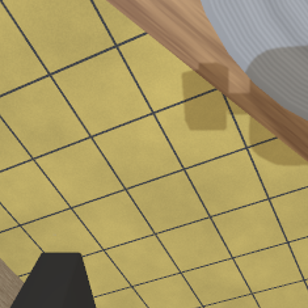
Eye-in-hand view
Q: From the camera, how far is the point at column 306, row 180?
A: 24.8 centimeters
Q: From the camera, how far is the point at column 5, row 195?
A: 28.0 centimeters
Q: From the camera, how far is the point at column 172, row 307?
A: 31.7 centimeters
